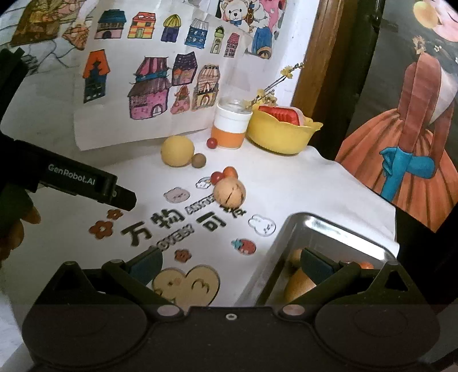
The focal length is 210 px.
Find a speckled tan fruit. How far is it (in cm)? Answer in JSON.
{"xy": [229, 193], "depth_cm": 30.3}
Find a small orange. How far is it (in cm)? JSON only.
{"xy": [229, 169], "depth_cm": 36.3}
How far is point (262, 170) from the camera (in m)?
0.448
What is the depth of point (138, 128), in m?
0.338
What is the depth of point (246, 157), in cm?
48.3
